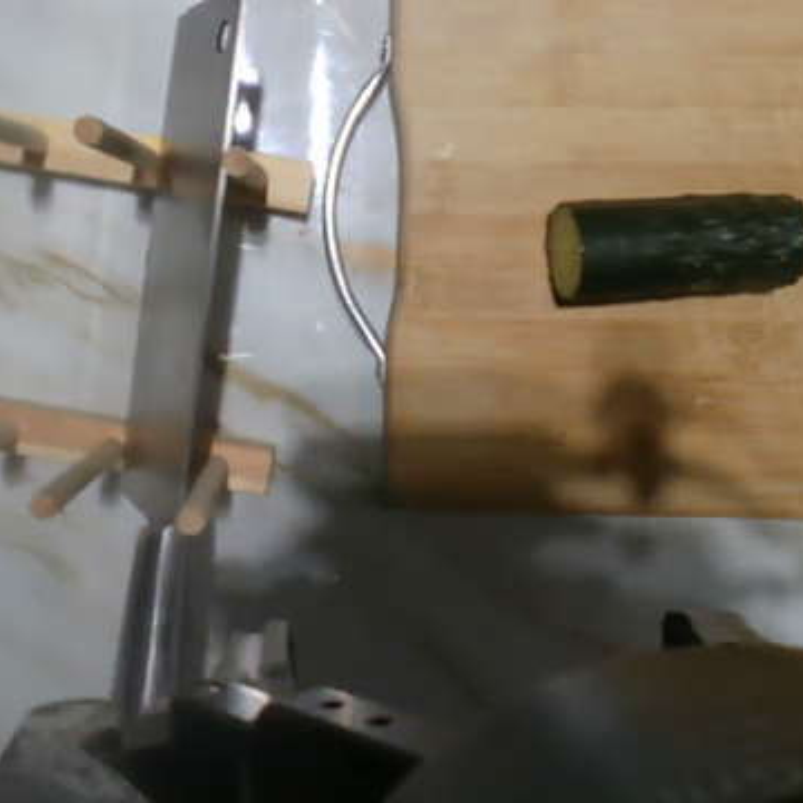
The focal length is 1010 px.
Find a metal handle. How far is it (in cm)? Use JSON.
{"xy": [373, 88], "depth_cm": 39.3}
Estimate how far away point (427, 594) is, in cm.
42.5
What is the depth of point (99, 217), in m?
0.41
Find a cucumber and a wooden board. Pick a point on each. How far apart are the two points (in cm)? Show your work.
Cucumber: pixel (650, 248), depth ≈ 35.2 cm
Wooden board: pixel (795, 402), depth ≈ 39.5 cm
Offset across the image ≈ 8.9 cm
Depth offset = 39.5 − 35.2 = 4.3 cm
Distance = √(offset across the image² + depth offset²) = √(8.9² + 4.3²) = 9.9 cm
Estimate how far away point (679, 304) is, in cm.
39.0
